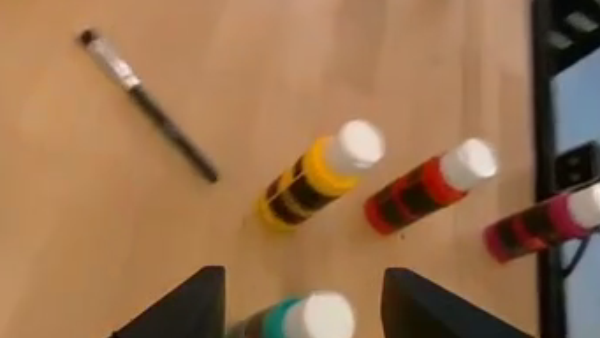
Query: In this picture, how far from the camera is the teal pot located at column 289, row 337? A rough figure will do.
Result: About 26 cm
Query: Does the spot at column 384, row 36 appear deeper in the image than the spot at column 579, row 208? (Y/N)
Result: Y
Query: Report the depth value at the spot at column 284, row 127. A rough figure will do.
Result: About 42 cm
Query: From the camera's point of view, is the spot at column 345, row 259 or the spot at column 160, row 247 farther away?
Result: The spot at column 345, row 259
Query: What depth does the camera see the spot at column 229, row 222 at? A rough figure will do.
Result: About 37 cm
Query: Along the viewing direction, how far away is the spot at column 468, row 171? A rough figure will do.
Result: About 36 cm
